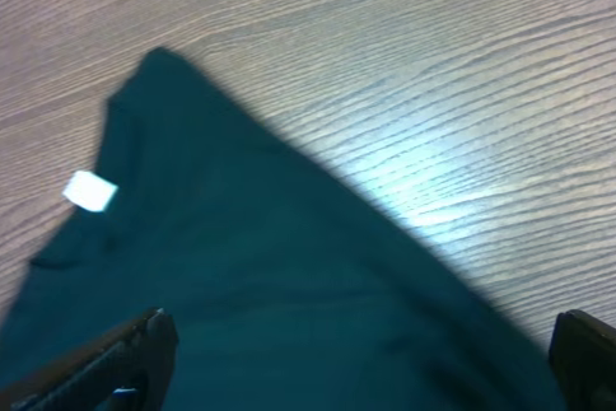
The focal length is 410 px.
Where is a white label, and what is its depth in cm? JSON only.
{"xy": [91, 192], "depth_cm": 38.9}
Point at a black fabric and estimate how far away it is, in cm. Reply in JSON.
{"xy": [331, 322], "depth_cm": 33.2}
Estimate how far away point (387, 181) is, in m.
0.35
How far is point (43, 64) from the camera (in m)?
0.42
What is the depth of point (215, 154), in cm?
37.5
